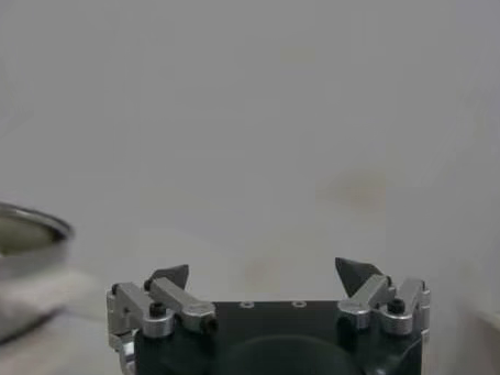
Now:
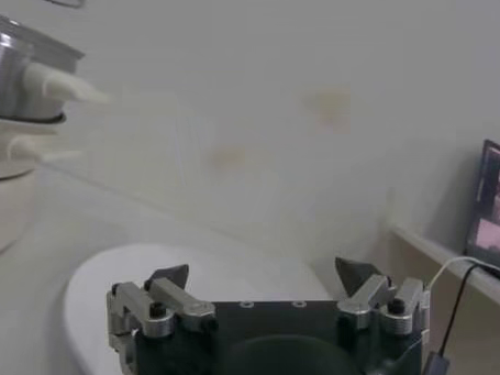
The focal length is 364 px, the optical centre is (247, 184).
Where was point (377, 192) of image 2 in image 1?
[446, 274]
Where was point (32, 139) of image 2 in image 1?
[4, 363]
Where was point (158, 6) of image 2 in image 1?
[164, 137]
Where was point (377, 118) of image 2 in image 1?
[421, 190]
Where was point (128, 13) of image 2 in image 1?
[137, 152]
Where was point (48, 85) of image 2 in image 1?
[9, 306]
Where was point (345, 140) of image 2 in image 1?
[390, 223]
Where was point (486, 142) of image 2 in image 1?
out of view
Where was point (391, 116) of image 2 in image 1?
[437, 184]
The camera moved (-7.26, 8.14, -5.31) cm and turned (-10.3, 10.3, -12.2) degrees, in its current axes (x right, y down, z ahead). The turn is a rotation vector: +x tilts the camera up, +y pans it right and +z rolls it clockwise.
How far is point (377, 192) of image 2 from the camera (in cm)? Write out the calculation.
In image 1: (446, 274)
Lens distortion: small
Without the rotation = (446, 274) rotated by (10.3, -10.3, 12.2) degrees = (349, 232)
Shift in y = 232 - 192 = 40 px
Pixels from centre = 232 - 184 = 48 px
Depth = (focal length × move down - pixels from centre × move ahead) / shift = (364 × 8.14 - 48 × (-5.31)) / 40 = (2962.96 - (-254.88)) / 40 = 3217.84 / 40 = 80.4 cm
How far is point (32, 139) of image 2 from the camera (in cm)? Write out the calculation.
In image 1: (4, 363)
Lens distortion: small
Without the rotation = (4, 363) rotated by (10.3, -10.3, 12.2) degrees = (-115, 243)
Shift in x = -115 - 32 = -147 px
Pixels from centre = -115 - 247 = -362 px
Depth = (focal length × move right - pixels from centre × move ahead) / shift = (364 × (-7.26) - (-362) × (-5.31)) / (-147) = (-2642.64 - 1922.22) / (-147) = -4564.86 / (-147) = 31.1 cm
